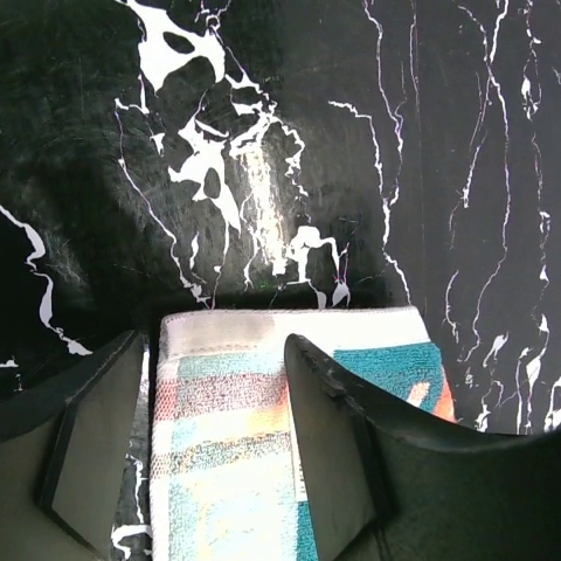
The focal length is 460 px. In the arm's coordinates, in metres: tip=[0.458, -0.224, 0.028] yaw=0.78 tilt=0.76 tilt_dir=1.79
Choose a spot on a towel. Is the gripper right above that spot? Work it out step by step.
Towel: at (227, 479)
Where the gripper would land: (201, 336)
Gap right in the image ≈ 0.013 m
Gap up in the image ≈ -0.062 m
Image right, in the arm's axes = (cos(yaw), sin(yaw)) = (cos(0.78), sin(0.78)) = (0.711, 0.703)
Image up, in the arm's axes = (-sin(yaw), cos(yaw)) = (-0.703, 0.711)
Move = gap right × image right + gap up × image up = 0.013 × (0.711, 0.703) + (-0.062) × (-0.703, 0.711) = (0.053, -0.035) m
Target = tip + move = (0.458, -0.224) + (0.053, -0.035) = (0.511, -0.259) m
Distance to move = √(0.053² + (-0.035)²) = 0.064 m
Lined up (within 0.02 m)? 0.064 ≥ 0.02, so no
